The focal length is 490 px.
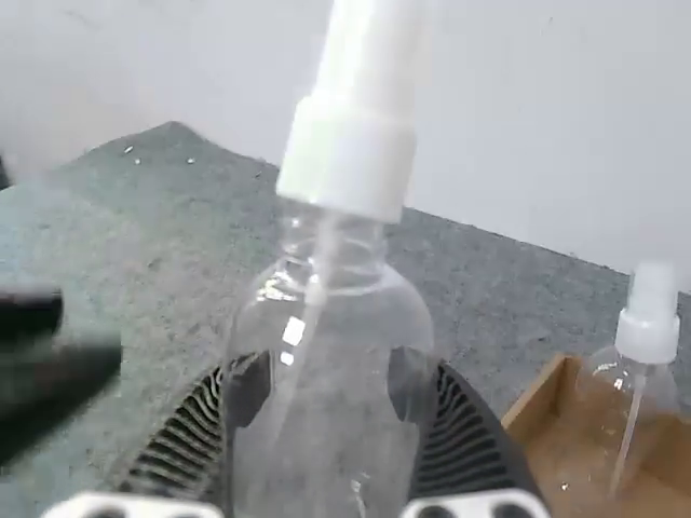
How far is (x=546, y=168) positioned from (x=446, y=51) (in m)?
0.165

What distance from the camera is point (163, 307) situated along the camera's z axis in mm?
443

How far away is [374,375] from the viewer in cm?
10.4

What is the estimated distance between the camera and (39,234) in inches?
20.83

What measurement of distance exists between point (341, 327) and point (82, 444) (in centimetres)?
31.3

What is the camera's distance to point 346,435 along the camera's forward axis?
0.103 metres

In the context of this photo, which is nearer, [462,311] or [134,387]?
[134,387]

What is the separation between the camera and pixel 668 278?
0.888 feet

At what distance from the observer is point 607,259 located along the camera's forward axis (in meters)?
0.537

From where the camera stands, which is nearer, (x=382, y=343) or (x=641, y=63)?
(x=382, y=343)

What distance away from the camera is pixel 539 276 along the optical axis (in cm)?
50.5

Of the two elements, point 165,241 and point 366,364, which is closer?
point 366,364

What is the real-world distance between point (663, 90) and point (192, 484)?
50.0 centimetres

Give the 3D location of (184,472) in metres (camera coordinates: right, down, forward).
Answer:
(-0.030, 0.037, 0.086)

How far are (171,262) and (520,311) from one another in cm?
34.9

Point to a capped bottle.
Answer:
(329, 313)

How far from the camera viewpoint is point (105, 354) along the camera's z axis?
17.0cm

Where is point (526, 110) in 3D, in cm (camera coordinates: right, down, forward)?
(17.7, -15.5, 50.7)
